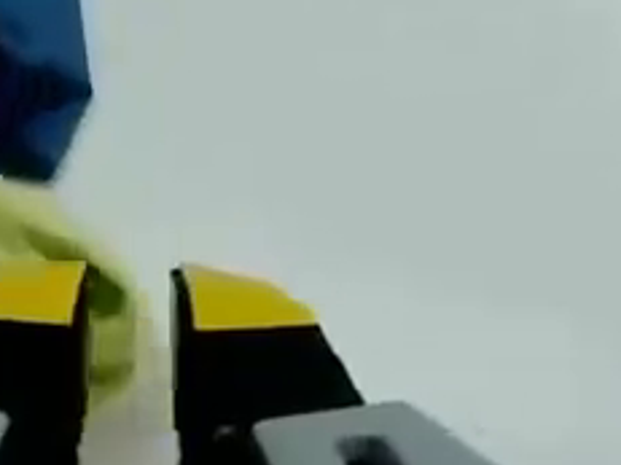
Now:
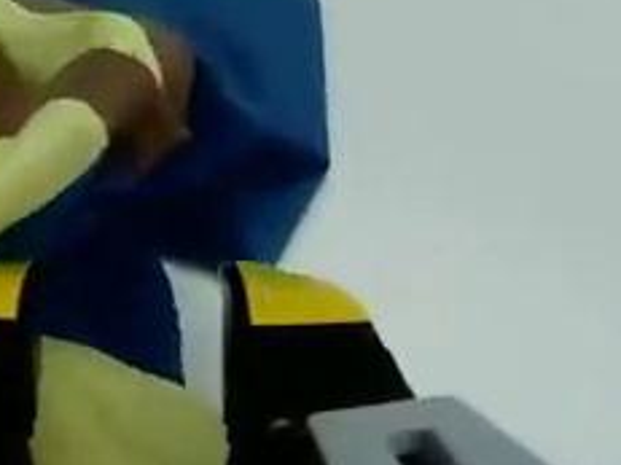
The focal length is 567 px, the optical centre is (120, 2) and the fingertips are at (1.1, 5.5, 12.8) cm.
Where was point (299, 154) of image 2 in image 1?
[67, 83]
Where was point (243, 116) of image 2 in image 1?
[20, 62]
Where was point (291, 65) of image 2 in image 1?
[58, 31]
